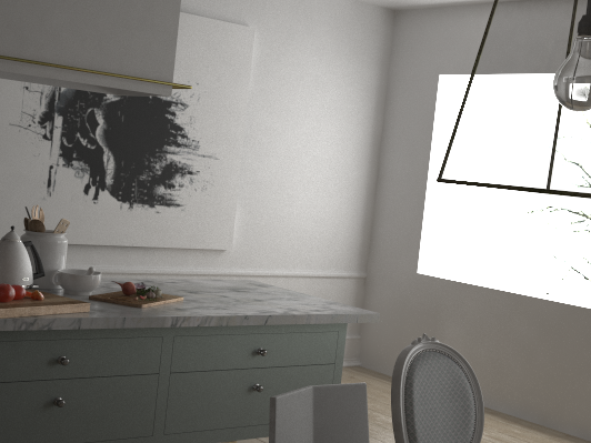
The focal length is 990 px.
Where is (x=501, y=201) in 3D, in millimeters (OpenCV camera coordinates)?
(1309, -128, 6290)

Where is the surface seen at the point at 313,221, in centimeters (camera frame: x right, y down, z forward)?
(12, 0, 627)

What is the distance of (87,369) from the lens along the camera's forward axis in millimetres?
3251

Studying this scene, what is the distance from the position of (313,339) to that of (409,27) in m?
3.15

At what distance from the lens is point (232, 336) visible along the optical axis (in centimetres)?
362

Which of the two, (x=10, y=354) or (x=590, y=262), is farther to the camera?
(x=590, y=262)

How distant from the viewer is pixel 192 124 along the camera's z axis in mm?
5564

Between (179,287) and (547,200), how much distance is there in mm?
2816

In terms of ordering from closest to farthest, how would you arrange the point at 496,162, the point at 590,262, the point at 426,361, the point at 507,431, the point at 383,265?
the point at 496,162
the point at 426,361
the point at 507,431
the point at 590,262
the point at 383,265

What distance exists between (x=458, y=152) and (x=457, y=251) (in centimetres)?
499

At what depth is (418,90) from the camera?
6.33 m

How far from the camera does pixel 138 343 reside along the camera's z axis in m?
3.37

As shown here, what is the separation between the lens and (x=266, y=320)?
3.59 metres

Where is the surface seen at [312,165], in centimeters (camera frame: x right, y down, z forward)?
(11, -35, 622)

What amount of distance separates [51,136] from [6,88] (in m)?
0.34

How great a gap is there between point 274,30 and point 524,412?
2656mm

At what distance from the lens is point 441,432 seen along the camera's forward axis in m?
2.77

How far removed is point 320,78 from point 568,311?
2.07m

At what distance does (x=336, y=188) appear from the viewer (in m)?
6.36

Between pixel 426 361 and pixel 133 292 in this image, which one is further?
pixel 133 292

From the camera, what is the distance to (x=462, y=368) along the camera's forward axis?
9.44 ft

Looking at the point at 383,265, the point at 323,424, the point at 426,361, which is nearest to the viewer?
the point at 323,424

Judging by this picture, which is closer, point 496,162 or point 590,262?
point 496,162
